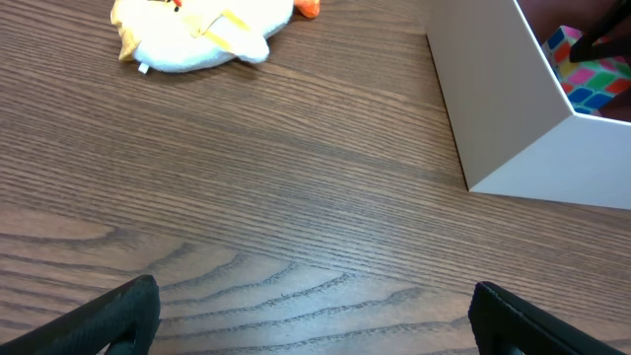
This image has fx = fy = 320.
What lateral and vertical jog brings the TCP onto the line toward the white duck toy?
Answer:
90 millimetres to the left and 65 millimetres up
which direction should the robot hand go, and how much, to face the colour cube straight on
Answer:
247 millimetres to the right and 28 millimetres up
how far is the colour cube in front of gripper along the direction its pointing
Answer:
219 millimetres
